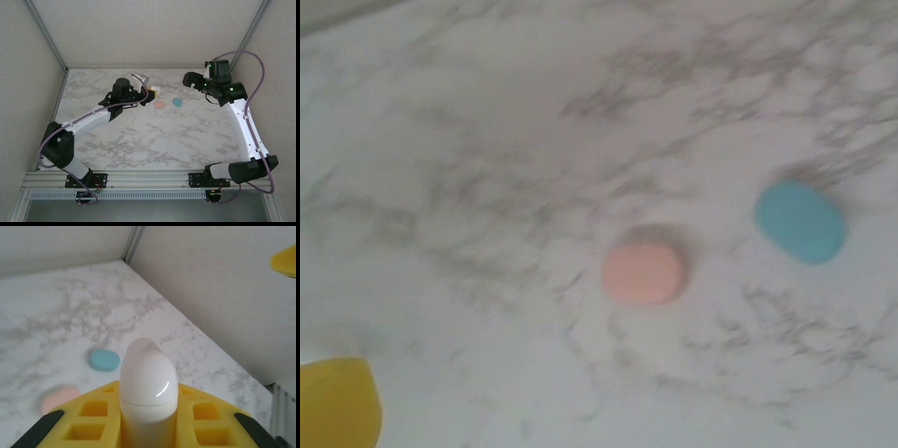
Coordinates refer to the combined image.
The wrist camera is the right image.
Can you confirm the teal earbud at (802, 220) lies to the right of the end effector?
yes
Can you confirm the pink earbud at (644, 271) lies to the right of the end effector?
no
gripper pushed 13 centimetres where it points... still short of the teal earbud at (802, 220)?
yes
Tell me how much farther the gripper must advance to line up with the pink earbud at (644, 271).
Roughly 27.4 centimetres.
